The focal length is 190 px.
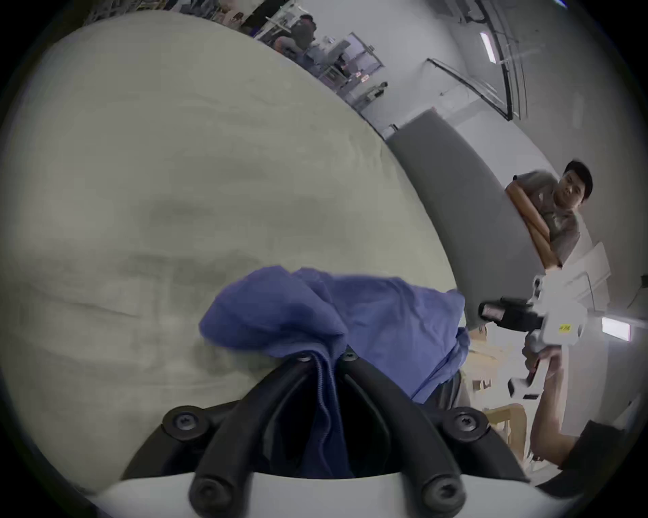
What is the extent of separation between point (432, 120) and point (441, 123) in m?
0.084

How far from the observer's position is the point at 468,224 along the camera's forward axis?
2.802 feet

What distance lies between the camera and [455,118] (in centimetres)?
491.1

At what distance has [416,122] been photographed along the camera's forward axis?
112.4 cm

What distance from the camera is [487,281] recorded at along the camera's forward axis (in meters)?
0.747

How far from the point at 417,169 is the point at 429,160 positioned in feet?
0.333

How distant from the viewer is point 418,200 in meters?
1.005

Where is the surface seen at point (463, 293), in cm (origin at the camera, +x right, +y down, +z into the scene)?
(73.4, 18.2, 83.6)

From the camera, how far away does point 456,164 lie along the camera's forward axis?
91.3cm

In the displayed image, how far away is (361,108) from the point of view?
5.699 metres

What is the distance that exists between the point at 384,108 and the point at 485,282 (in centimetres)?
795.9

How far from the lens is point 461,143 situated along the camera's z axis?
879mm

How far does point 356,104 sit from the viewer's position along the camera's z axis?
5532 millimetres

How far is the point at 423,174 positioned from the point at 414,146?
26.6 cm

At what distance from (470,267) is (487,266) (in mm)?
100

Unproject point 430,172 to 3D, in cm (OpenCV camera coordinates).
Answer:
(68.4, -56.2, 104.4)

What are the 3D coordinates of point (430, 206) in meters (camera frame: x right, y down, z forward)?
(0.646, -0.324, 1.035)

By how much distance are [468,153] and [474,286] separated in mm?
801
